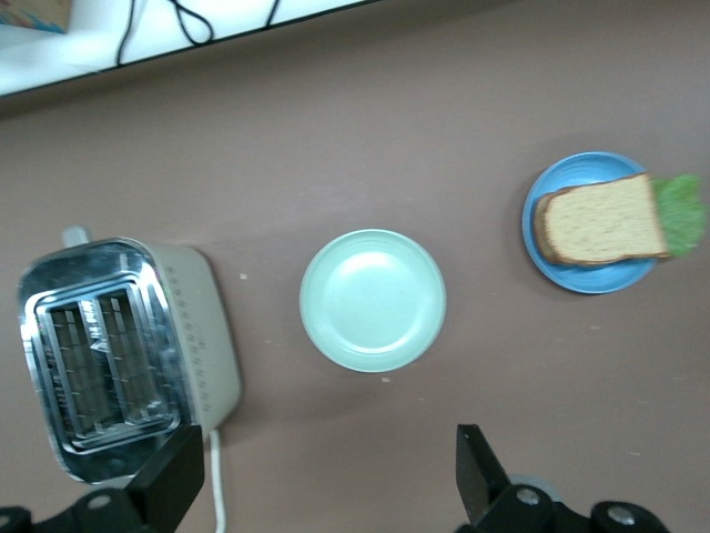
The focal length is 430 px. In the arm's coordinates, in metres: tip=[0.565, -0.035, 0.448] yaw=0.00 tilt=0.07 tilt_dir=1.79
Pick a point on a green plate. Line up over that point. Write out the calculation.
Green plate: at (373, 291)
Spot straight below the gripper: (357, 308)
Offset right in the picture ≈ 0.023 m
Offset up in the picture ≈ 0.024 m
Picture right, in the arm's axes = (cos(yaw), sin(yaw)) = (cos(0.00), sin(0.00)) = (1.000, 0.000)
Picture up, in the arm's axes = (-sin(yaw), cos(yaw)) = (0.000, 1.000)
Move = offset right × picture right + offset up × picture up = 0.023 × (1.000, 0.000) + 0.024 × (0.000, 1.000) = (0.023, 0.024) m
Goal = tip + move = (0.565, -0.035) + (0.023, 0.024) = (0.588, -0.011) m
Distance to move = √(0.023² + 0.024²) = 0.033 m
Lined up to begin with (within 0.02 m)? 0.033 ≥ 0.02, so no
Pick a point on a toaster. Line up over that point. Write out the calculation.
Toaster: at (127, 341)
Spot straight below the gripper: (357, 308)
Offset right in the picture ≈ -0.249 m
Offset up in the picture ≈ -0.016 m
Picture right, in the arm's axes = (cos(yaw), sin(yaw)) = (cos(0.00), sin(0.00)) = (1.000, 0.000)
Picture up, in the arm's axes = (-sin(yaw), cos(yaw)) = (0.000, 1.000)
Move = offset right × picture right + offset up × picture up = -0.249 × (1.000, 0.000) + (-0.016) × (0.000, 1.000) = (-0.249, -0.016) m
Goal = tip + move = (0.565, -0.035) + (-0.249, -0.016) = (0.316, -0.051) m
Distance to move = √((-0.249)² + (-0.016)²) = 0.250 m
Lined up to begin with (within 0.02 m)? 0.250 ≥ 0.02, so no
